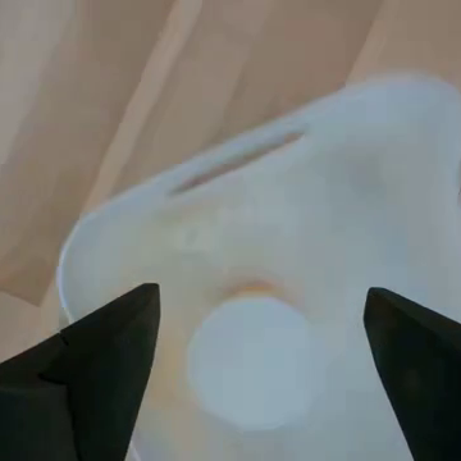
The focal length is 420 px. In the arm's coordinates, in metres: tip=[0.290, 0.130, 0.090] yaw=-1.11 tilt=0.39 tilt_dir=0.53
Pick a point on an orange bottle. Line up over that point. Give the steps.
Orange bottle: at (251, 363)
Where the gripper would land: (253, 280)
Gap right in the image: about -0.001 m
Gap up in the image: about -0.040 m
Image right, in the arm's axes = (cos(yaw), sin(yaw)) = (cos(-1.11), sin(-1.11)) = (0.445, -0.896)
Image up, in the arm's axes = (-sin(yaw), cos(yaw)) = (0.896, 0.445)
Move = gap right * image right + gap up * image up = -0.001 * (0.445, -0.896) + (-0.040) * (0.896, 0.445) = (-0.036, -0.017) m
Target = tip + move = (0.290, 0.130) + (-0.036, -0.017) = (0.254, 0.113) m
Length of the move = sqrt((-0.036)^2 + (-0.017)^2) = 0.040 m
Lined up to begin with (within 0.02 m)? 0.040 >= 0.02, so no
